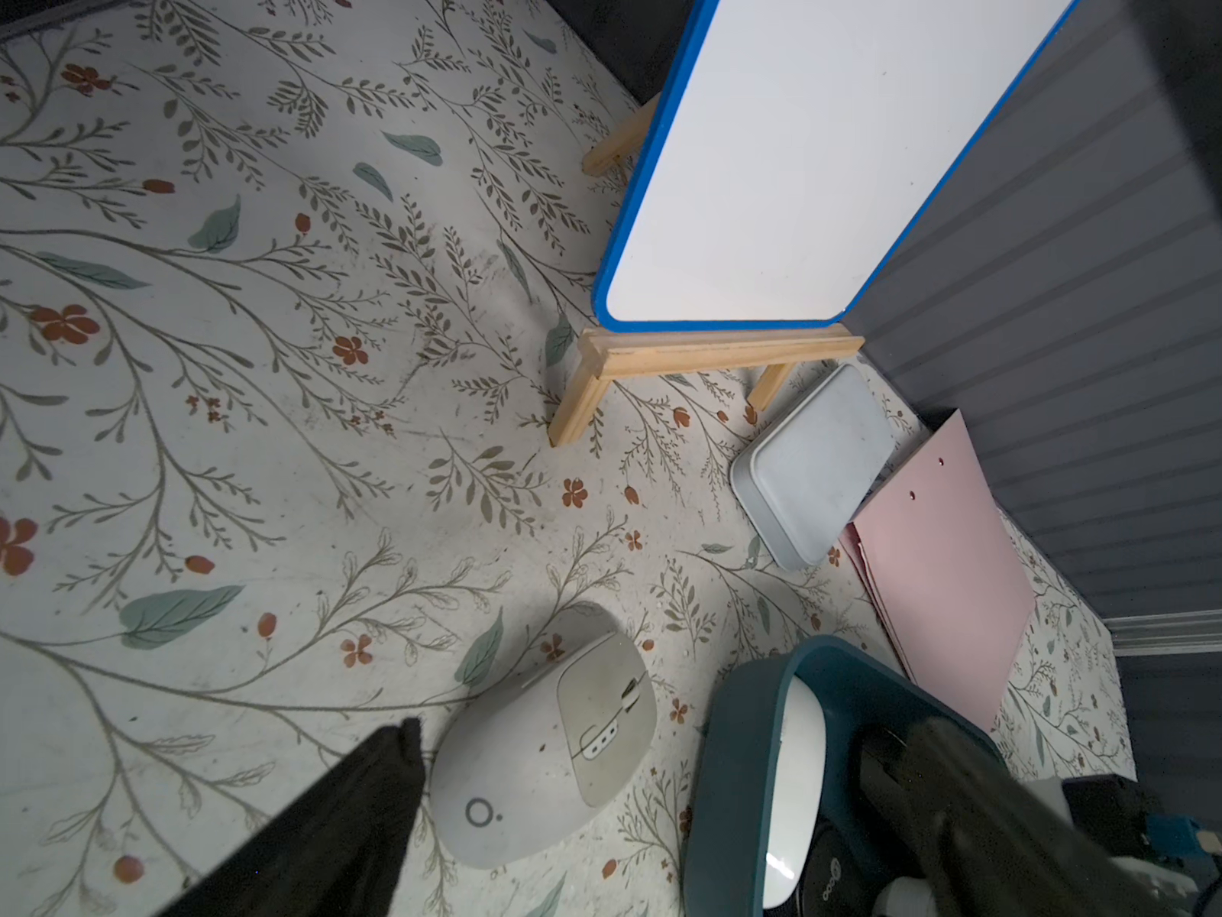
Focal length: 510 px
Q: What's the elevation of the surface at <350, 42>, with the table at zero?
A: 0.0 centimeters
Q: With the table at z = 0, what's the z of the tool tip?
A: 16.3 centimeters
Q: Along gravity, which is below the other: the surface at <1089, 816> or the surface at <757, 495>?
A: The surface at <757, 495>
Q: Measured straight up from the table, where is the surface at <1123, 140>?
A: 23.9 centimeters
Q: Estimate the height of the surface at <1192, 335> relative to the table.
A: 22.0 centimeters
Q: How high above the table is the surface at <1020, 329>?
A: 11.6 centimeters
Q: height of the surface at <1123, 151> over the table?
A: 23.6 centimeters
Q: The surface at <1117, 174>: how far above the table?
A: 22.7 centimeters
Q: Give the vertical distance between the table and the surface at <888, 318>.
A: 2.7 centimeters
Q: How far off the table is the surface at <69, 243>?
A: 0.0 centimeters
